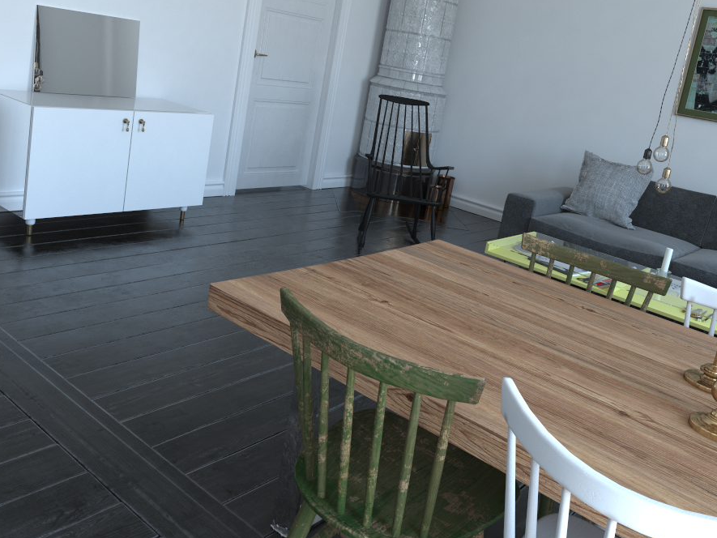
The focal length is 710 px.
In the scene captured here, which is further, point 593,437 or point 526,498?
point 526,498

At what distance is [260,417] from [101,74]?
9.29 ft

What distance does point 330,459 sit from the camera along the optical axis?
63.2 inches

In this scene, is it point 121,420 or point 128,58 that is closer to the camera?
point 121,420

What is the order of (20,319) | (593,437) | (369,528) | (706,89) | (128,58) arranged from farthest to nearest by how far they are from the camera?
(706,89) → (128,58) → (20,319) → (369,528) → (593,437)

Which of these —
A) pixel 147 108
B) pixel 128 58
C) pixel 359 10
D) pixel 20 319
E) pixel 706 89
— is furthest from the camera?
pixel 147 108

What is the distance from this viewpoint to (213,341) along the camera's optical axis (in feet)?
10.1

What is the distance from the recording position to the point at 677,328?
6.53 ft

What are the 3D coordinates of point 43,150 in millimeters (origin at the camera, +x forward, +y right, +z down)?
(3748, -1682, -631)

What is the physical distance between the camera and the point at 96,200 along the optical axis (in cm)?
410

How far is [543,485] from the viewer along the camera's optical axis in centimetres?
123

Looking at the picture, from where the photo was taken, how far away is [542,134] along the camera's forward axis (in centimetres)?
607

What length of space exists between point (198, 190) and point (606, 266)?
3103 millimetres

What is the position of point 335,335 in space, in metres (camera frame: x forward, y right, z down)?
(1.31, -0.04, 0.12)

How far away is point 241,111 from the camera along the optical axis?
17.8ft

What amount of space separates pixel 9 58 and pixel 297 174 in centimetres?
275

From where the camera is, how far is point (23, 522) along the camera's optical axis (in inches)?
75.0

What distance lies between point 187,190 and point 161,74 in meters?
0.88

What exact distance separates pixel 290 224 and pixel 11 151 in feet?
6.30

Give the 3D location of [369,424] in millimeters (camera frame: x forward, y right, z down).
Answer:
(1772, 27, 371)

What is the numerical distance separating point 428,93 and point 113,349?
162 inches

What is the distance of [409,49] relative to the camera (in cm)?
608

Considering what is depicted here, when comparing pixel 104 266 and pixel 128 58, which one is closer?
pixel 104 266
